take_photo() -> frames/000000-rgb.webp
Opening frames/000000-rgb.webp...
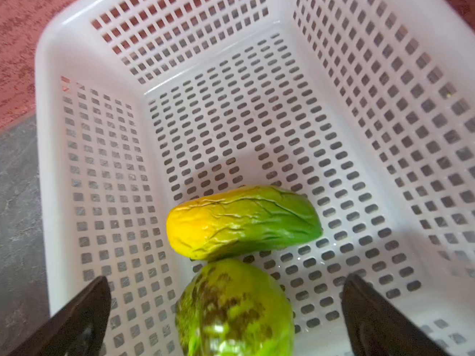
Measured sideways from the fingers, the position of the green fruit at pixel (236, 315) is 0.7 cm right.
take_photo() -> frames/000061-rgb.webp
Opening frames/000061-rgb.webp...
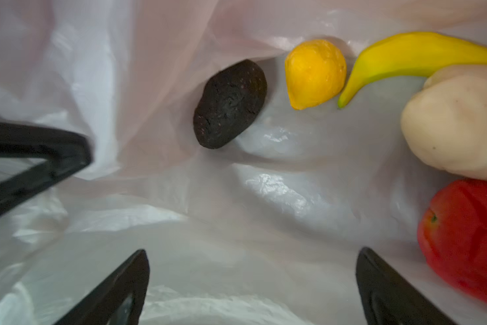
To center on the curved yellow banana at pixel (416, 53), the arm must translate right.
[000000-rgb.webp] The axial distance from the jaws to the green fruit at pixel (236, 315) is 2.3 cm.
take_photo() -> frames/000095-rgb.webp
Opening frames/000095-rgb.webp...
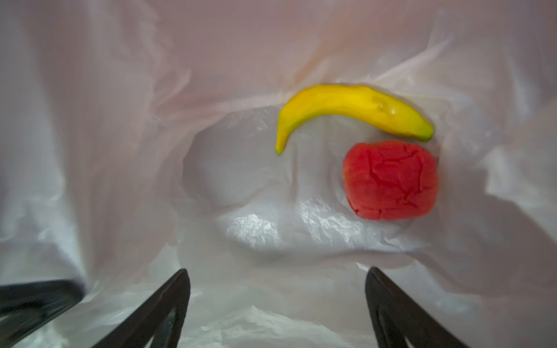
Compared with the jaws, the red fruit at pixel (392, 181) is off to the right.
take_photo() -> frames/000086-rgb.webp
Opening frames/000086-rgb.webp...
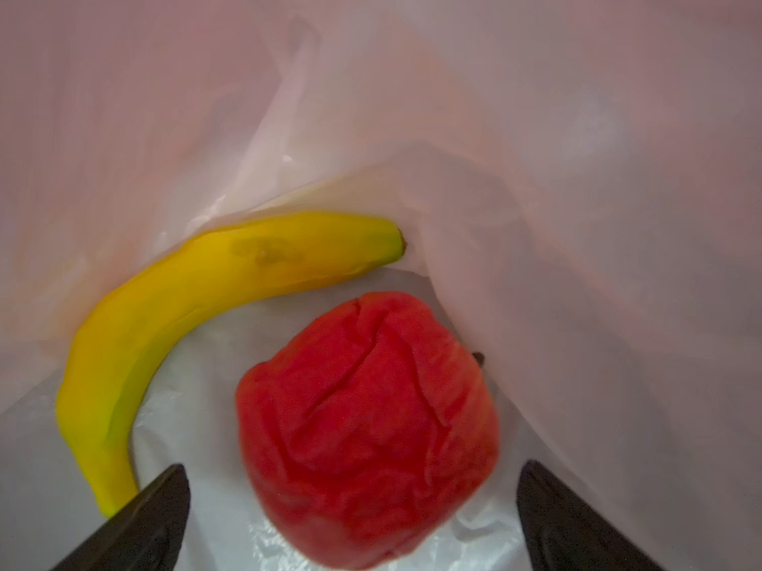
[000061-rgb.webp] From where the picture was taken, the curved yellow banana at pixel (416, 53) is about 17.6 cm away.
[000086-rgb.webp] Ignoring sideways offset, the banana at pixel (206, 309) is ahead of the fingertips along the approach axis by 6.2 cm.
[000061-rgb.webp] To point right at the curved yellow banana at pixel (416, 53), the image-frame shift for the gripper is up.
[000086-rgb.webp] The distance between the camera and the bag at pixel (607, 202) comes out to 14.3 cm.
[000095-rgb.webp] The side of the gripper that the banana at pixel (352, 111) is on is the right.
